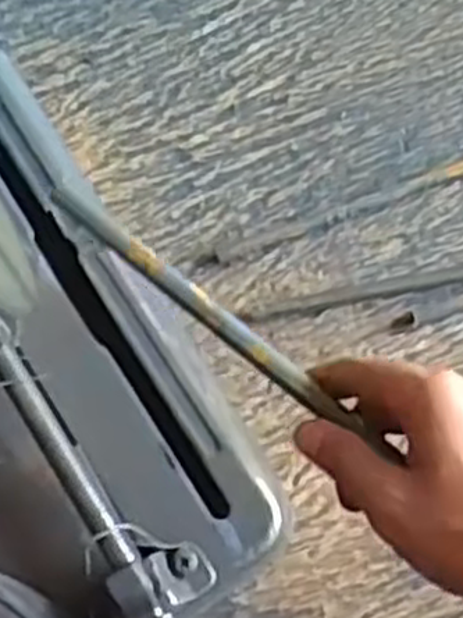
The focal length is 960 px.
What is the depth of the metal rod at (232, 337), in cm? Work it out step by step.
Opposite edges: (53, 189), (397, 462)
True span ≈ 18.7 cm
Span in pixels = √((397 - 53)² + (462 - 189)²) = 439 px
Distance = focal length · true span / span in pixels = 960 · 18.7 / 439 = 40.9 cm
